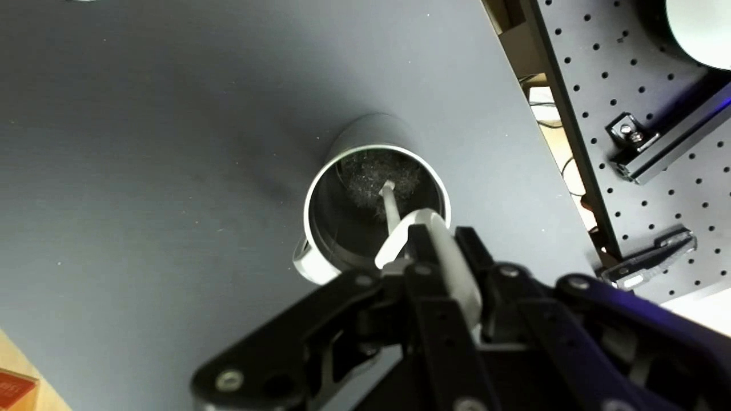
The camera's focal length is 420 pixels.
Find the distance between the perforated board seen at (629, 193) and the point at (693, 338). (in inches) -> around 16.8 in
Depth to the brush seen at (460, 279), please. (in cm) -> around 13.2 cm
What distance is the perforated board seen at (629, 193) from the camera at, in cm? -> around 46.5 cm
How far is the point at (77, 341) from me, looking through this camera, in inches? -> around 21.2 in
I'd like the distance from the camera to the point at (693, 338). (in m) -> around 0.098 m
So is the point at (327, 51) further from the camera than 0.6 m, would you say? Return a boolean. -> false
